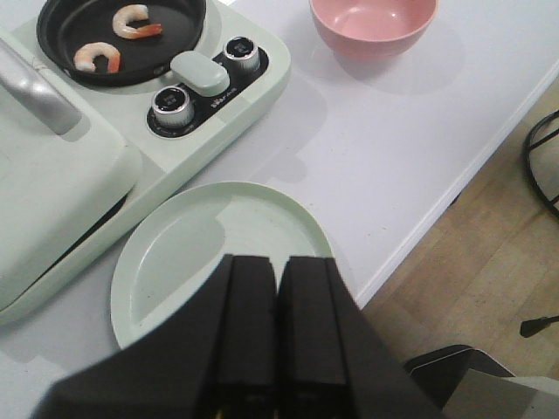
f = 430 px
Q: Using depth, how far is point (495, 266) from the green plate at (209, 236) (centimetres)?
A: 108.1 centimeters
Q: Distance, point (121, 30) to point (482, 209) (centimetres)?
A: 118.4 centimeters
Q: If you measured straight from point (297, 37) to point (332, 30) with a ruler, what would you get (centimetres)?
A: 8.6 centimeters
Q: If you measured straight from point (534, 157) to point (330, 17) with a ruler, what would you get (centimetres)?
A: 118.9 centimeters
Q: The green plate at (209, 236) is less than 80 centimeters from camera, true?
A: Yes
